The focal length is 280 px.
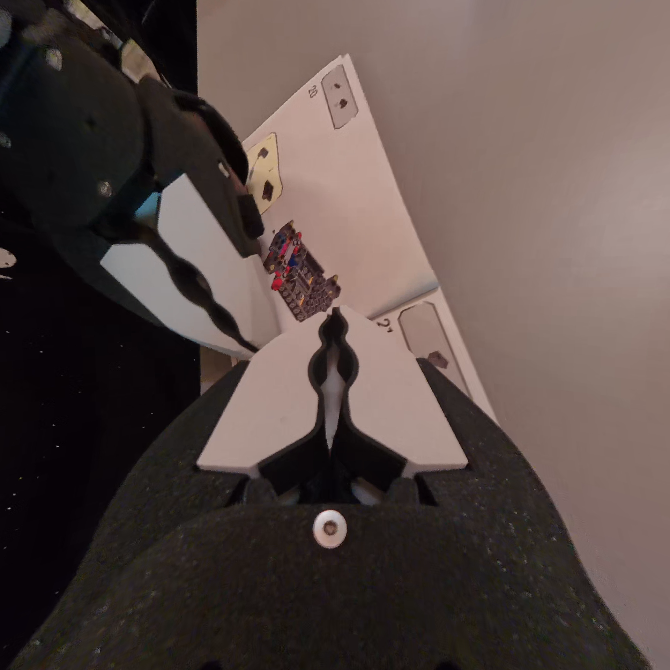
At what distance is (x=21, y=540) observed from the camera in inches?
6.70

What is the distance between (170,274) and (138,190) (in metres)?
0.038

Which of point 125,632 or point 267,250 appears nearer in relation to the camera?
point 125,632

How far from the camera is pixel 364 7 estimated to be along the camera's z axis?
19.1cm

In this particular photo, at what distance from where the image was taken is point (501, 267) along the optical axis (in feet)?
0.387

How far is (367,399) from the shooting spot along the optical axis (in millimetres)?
80

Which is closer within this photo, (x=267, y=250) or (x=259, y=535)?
(x=259, y=535)

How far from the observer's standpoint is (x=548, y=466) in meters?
0.098

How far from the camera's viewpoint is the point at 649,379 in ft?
0.296

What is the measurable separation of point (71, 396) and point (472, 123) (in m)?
0.302

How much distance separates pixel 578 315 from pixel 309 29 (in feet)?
0.907

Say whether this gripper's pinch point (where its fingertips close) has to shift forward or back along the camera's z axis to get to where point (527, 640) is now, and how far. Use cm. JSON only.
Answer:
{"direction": "back", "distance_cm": 10.6}

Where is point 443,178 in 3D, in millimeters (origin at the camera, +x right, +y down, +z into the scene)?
(53, -77, 139)

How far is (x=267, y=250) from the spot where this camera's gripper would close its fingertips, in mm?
76

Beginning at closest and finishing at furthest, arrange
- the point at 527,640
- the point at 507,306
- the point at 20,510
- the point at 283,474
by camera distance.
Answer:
the point at 527,640, the point at 283,474, the point at 507,306, the point at 20,510

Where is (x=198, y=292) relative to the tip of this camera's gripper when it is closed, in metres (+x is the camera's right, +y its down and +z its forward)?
(-0.069, -0.012, 0.000)

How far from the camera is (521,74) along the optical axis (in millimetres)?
131

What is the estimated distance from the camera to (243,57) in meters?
0.254

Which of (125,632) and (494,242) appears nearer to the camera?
(125,632)

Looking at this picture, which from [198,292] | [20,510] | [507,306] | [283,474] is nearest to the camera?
[283,474]

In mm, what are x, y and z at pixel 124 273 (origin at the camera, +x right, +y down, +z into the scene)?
(-100, -29, 134)

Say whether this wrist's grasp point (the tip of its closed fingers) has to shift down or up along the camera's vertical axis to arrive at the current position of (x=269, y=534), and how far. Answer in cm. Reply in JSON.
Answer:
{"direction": "down", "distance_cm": 4.5}

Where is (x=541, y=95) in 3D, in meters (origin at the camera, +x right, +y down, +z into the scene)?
(0.091, -0.106, 0.124)

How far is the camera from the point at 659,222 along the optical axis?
3.82 inches

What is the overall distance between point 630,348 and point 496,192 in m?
0.079

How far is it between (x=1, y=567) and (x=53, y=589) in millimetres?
34

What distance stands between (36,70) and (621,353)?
232mm
